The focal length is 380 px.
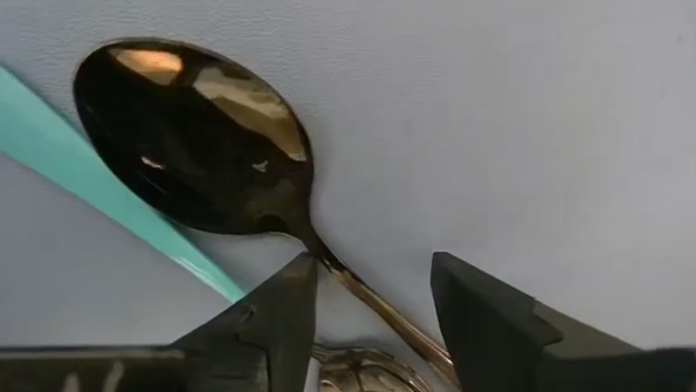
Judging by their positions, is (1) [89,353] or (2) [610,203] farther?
(2) [610,203]

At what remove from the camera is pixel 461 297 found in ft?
0.275

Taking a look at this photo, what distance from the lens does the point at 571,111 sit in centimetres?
10.2

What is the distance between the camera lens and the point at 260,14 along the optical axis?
81 mm

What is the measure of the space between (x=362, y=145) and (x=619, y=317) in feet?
0.376

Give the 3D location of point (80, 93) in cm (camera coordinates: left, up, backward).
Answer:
(5.9, 2.3, -8.3)

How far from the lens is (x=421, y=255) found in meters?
0.112

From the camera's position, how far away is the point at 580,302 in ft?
0.423

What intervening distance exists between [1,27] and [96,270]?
0.058 meters

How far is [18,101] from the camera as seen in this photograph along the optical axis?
3.23 inches

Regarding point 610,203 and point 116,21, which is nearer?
point 116,21

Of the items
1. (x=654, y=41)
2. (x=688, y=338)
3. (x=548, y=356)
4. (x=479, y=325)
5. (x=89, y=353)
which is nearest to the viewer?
(x=89, y=353)

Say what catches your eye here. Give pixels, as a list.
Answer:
- dark spoon (202, 145)

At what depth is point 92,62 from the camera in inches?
3.18

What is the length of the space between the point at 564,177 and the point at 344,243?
0.216ft

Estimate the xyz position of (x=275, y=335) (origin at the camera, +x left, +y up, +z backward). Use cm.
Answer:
(1.2, -2.3, -6.1)

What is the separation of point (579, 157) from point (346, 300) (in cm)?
7.9

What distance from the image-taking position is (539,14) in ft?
0.300
